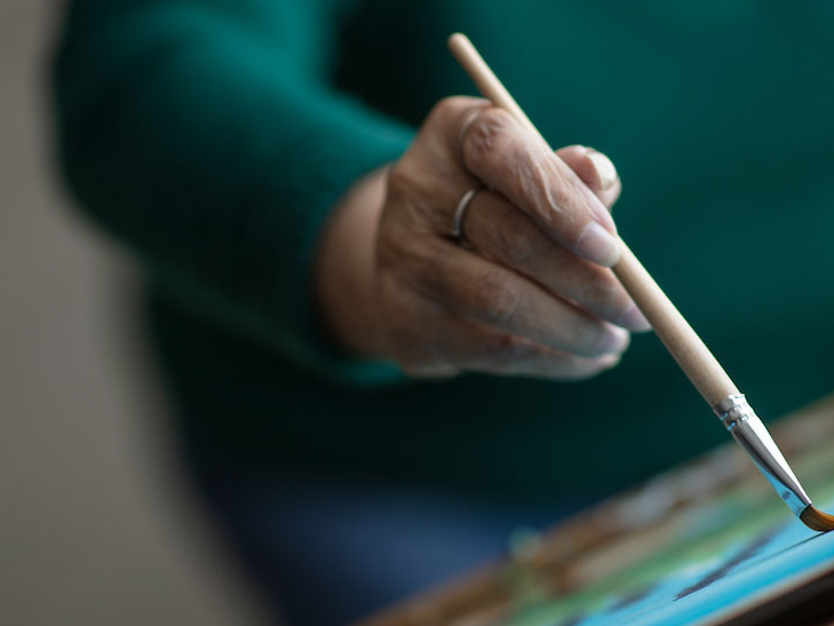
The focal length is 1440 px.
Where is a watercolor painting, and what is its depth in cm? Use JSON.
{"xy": [747, 552], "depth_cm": 45.6}
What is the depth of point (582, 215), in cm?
44.4
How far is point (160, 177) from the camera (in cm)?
58.7
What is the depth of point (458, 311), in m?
0.49
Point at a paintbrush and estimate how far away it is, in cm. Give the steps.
Location: (678, 334)
Endpoints: (452, 38), (823, 528)
Size in pixels = √((823 - 452)² + (528 - 38)²) = 615 px
Actual size ≈ 18.4 cm
Depth = focal length · actual size / size in pixels = 1440 · 18.4 / 615 = 43.1 cm
